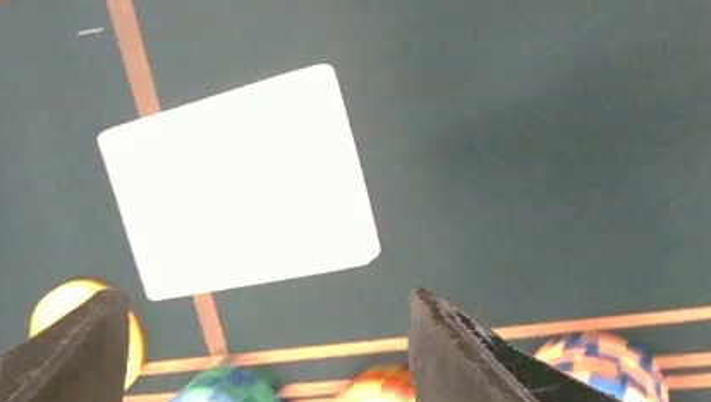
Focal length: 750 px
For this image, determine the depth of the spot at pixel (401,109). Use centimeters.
Maybe 22.6cm.

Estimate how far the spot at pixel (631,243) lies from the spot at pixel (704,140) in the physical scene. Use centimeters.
approx 3.3cm

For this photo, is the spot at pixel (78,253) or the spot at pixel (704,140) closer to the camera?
It looks like the spot at pixel (704,140) is nearer.

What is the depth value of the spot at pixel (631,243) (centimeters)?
About 21.4cm.

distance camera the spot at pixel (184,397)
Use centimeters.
The camera is 25.7cm from the spot at pixel (184,397).

